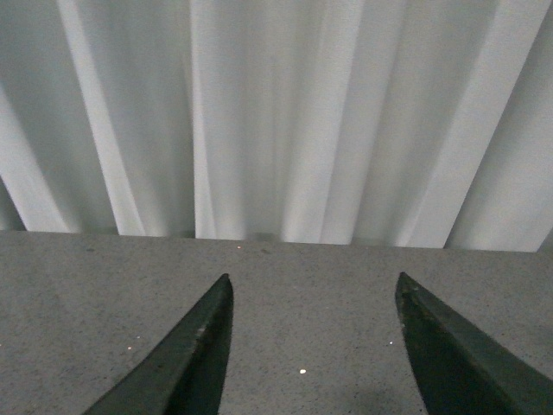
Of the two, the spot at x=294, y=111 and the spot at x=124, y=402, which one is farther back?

the spot at x=294, y=111

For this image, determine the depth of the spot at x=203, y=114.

roughly 43.7cm

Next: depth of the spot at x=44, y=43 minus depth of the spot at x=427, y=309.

roughly 34.0cm

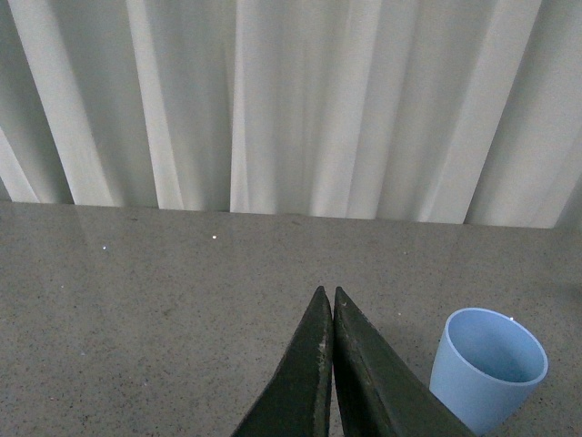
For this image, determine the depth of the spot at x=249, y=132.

roughly 56.3cm

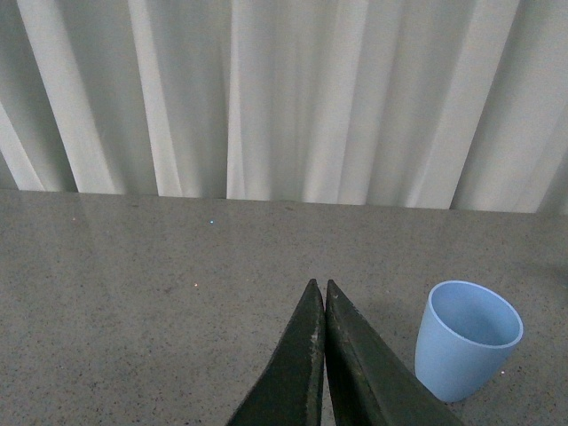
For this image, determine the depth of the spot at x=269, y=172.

roughly 64.8cm

